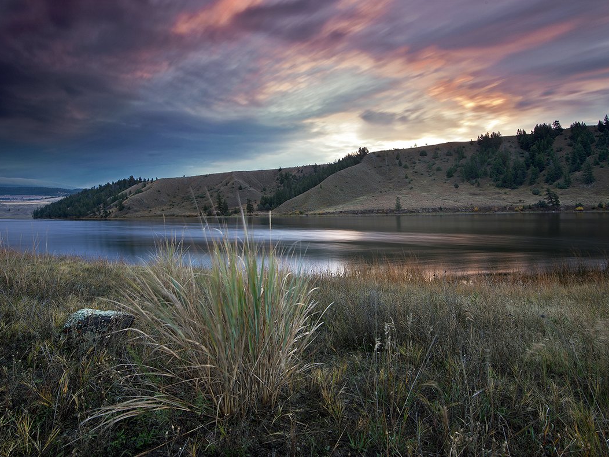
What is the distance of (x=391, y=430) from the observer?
235cm

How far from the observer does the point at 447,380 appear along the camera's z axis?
2.99 m

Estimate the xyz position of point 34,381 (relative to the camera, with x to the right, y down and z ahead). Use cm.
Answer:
(-228, 129, 281)

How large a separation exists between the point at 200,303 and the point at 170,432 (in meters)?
0.91

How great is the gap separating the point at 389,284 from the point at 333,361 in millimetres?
5130

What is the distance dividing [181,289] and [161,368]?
1022 mm

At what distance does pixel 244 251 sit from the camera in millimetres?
2798

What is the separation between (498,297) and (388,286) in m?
2.34

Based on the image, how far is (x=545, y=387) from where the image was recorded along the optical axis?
2701mm

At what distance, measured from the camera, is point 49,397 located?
102 inches

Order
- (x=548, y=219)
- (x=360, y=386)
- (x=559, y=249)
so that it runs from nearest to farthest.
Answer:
(x=360, y=386), (x=559, y=249), (x=548, y=219)

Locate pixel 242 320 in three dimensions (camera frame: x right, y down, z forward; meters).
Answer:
(-0.49, 0.72, 2.55)

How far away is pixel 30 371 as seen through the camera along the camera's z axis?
3.00 meters

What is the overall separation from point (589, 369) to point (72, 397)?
15.3ft

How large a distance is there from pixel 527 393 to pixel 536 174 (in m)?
92.9

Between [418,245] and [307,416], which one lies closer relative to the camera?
[307,416]

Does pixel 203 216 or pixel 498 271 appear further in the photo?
pixel 498 271

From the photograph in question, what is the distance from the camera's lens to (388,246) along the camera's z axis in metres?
23.2

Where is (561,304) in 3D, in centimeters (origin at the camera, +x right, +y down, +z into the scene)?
(512, 152, 623)

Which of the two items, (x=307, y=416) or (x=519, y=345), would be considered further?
(x=519, y=345)

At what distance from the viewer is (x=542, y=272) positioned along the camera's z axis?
41.7 ft

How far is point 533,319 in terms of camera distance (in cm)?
497

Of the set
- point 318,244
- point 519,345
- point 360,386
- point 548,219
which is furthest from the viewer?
point 548,219
